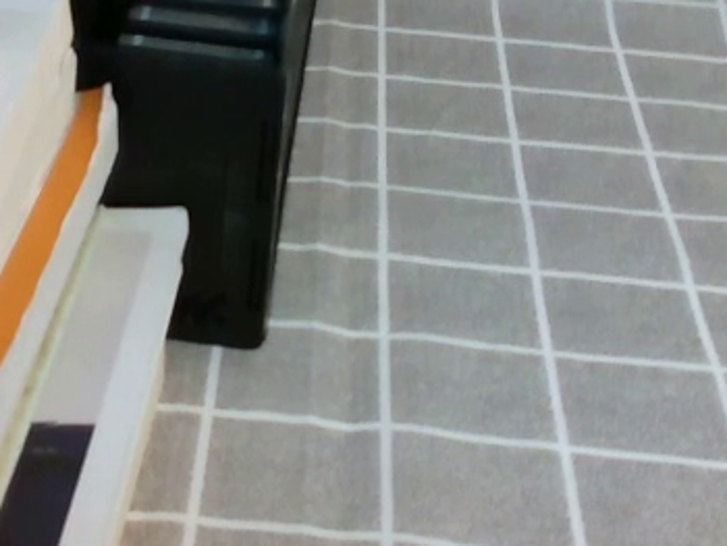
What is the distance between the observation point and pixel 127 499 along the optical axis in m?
0.276

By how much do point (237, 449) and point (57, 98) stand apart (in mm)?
105

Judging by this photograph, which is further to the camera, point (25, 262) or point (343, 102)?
point (343, 102)

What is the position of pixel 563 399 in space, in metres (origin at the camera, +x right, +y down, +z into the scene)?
(0.056, 0.036, 0.361)

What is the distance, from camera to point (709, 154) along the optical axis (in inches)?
18.72

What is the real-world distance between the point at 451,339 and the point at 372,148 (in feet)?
0.330

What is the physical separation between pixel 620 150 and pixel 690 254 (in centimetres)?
6.0

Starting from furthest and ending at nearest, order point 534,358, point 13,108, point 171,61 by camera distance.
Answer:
point 534,358
point 171,61
point 13,108

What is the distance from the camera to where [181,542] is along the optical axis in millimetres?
300

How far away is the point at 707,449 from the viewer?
35.4 centimetres

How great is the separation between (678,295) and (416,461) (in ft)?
0.390

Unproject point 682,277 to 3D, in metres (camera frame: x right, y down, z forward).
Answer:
(0.101, 0.002, 0.414)

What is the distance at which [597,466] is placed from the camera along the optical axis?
34.2 cm

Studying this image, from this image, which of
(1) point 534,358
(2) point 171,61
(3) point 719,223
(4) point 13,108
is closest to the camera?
(4) point 13,108

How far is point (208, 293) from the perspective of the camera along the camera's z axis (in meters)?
0.345

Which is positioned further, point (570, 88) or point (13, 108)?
point (570, 88)

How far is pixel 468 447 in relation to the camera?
34.0cm

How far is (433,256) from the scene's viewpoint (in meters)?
0.404

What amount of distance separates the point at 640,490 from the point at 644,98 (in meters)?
0.207

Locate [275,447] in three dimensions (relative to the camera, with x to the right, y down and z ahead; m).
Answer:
(-0.023, 0.046, 0.330)

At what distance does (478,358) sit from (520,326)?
0.069ft

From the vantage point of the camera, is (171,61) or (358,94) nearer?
(171,61)

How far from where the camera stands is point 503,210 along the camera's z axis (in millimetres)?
429
